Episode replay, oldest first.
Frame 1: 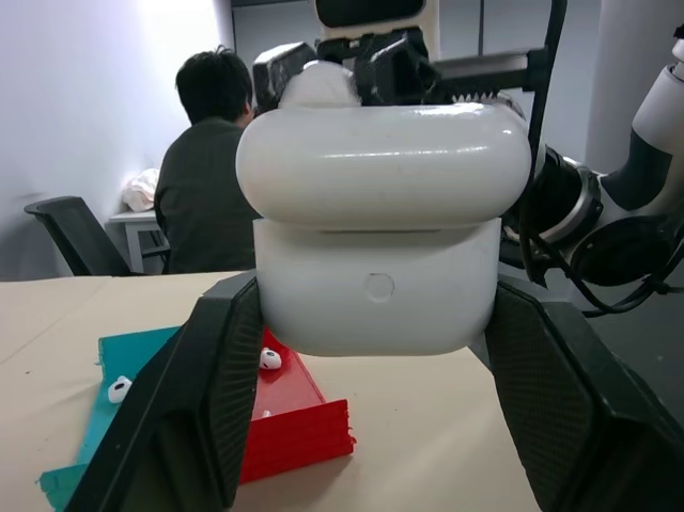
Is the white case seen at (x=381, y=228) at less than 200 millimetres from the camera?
yep
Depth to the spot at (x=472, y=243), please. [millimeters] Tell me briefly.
81 millimetres, roughly.
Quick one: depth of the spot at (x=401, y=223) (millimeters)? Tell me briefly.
About 77 millimetres.
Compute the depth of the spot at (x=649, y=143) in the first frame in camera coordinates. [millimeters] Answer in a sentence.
I'd say 282 millimetres.
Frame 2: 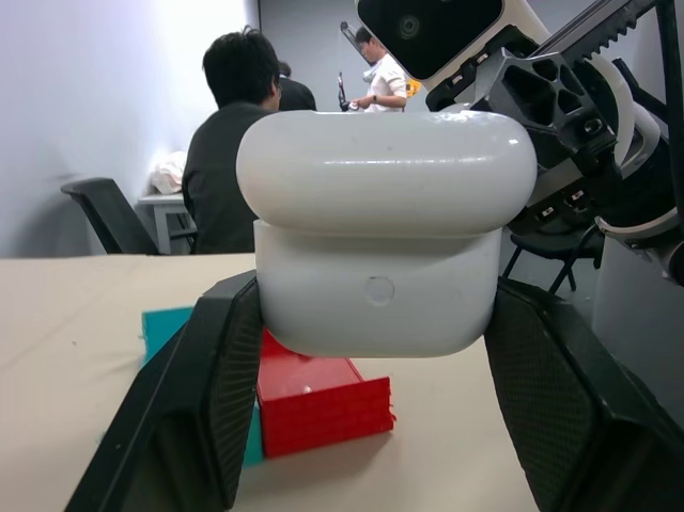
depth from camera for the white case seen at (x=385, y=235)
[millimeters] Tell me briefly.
About 79 millimetres.
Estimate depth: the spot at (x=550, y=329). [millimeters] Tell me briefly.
Roughly 70 millimetres from the viewpoint.
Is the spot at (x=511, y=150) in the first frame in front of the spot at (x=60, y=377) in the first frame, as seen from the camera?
yep
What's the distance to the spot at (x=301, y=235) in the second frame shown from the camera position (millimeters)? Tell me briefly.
83 millimetres or so.
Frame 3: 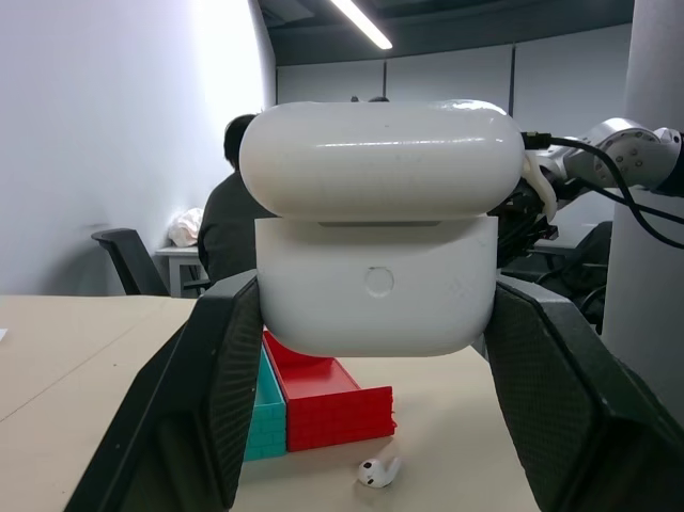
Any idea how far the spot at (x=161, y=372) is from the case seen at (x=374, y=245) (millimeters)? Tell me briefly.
45 millimetres
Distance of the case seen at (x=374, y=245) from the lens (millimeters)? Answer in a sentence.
It's about 85 millimetres away.
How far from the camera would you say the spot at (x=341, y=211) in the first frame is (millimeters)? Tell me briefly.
Close to 76 millimetres.
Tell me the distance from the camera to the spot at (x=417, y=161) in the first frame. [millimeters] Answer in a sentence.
I'd say 72 millimetres.
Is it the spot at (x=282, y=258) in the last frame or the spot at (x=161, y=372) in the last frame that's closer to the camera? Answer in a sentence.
The spot at (x=161, y=372) in the last frame is closest.
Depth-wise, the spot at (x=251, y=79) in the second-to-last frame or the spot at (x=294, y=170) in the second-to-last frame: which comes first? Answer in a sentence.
The spot at (x=294, y=170) in the second-to-last frame is in front.
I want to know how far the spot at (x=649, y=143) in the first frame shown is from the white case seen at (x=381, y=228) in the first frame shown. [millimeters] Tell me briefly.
Close to 297 millimetres.
